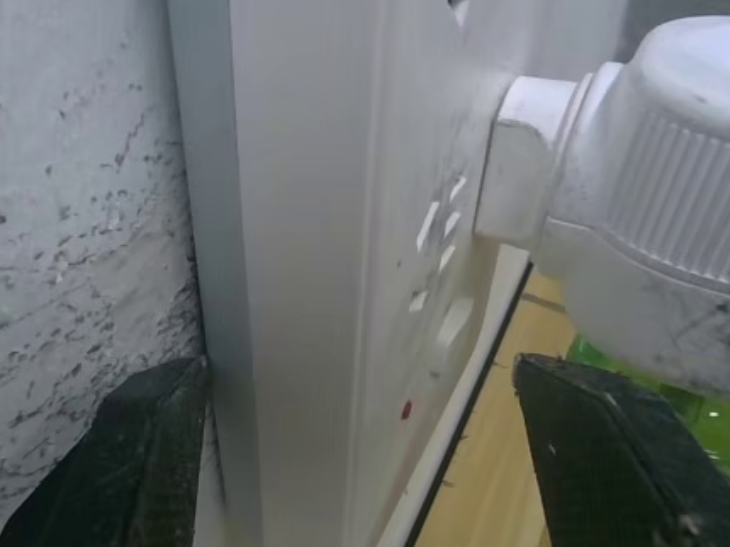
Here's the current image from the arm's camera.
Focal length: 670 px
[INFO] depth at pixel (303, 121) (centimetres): 7.6
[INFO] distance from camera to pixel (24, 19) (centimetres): 6.3
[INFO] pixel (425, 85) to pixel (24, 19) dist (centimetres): 4.5
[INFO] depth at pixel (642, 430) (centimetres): 7.2
